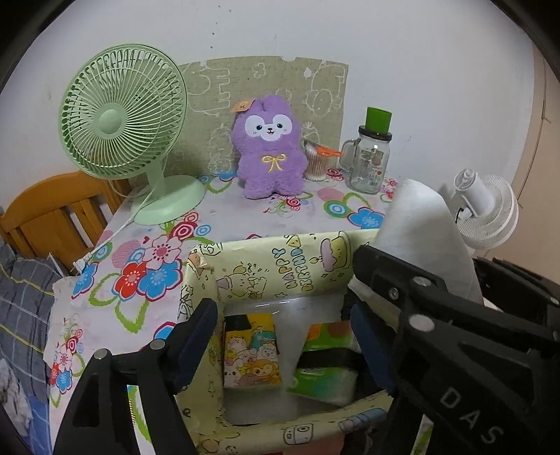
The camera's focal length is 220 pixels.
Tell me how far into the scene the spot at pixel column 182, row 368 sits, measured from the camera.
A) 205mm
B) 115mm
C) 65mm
C)

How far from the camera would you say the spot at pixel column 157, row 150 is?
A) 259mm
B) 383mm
A)

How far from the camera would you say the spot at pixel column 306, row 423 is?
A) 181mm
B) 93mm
B)

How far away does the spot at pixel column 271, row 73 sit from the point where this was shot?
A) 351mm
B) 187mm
A)

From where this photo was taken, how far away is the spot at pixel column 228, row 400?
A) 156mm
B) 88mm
A)

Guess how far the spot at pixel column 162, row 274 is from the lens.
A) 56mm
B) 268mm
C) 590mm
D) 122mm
B)

